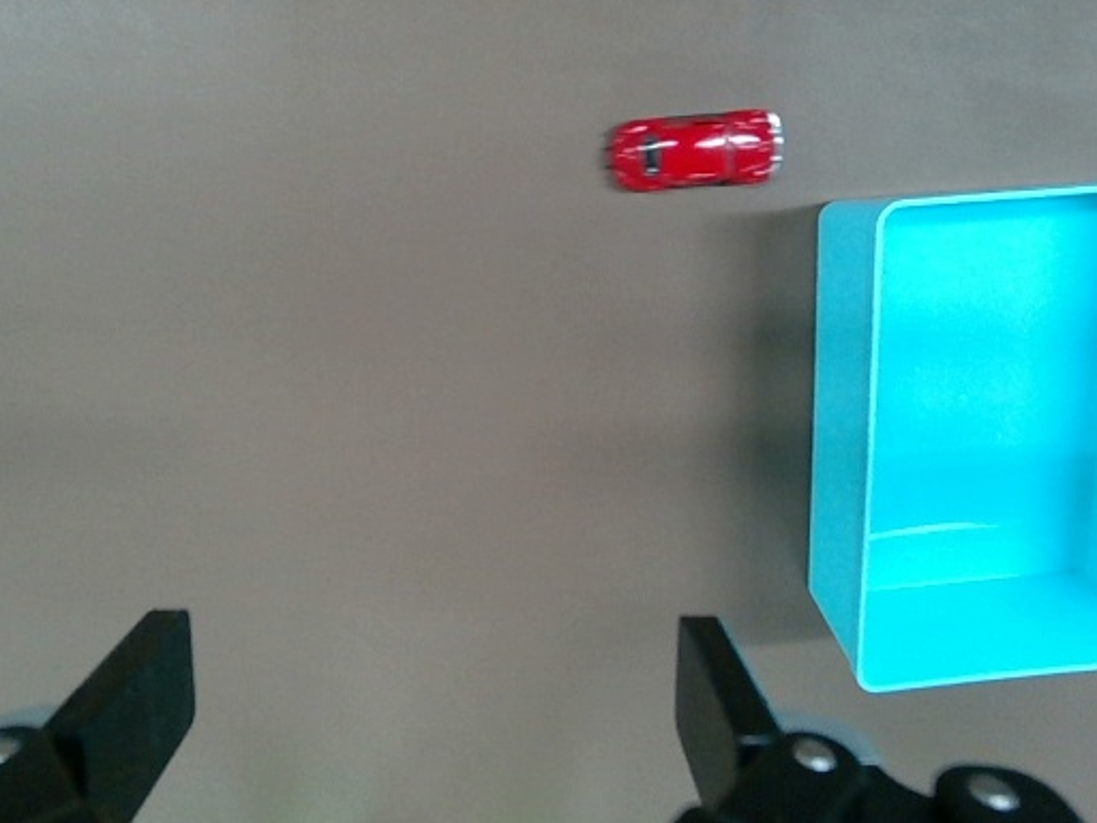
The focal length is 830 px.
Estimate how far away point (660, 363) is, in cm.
58.5
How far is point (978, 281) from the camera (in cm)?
58.0
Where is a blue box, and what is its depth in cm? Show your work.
Position in the image: (995, 434)
Endpoints: (994, 193), (994, 678)
Span in pixels = 678 - 193 = 485 px
Physical span ≈ 32.4 cm
Distance from the camera = focal length × physical span / span in pixels = 830 × 32.4 / 485 = 55.4 cm
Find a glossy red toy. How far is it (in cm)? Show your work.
Position in the image: (733, 146)
Endpoints: (608, 156), (783, 144)
Span in pixels = √((783 - 608)² + (156 - 144)²) = 175 px
Physical span ≈ 11.4 cm
Distance from the camera = focal length × physical span / span in pixels = 830 × 11.4 / 175 = 54.1 cm
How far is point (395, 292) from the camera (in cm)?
56.3
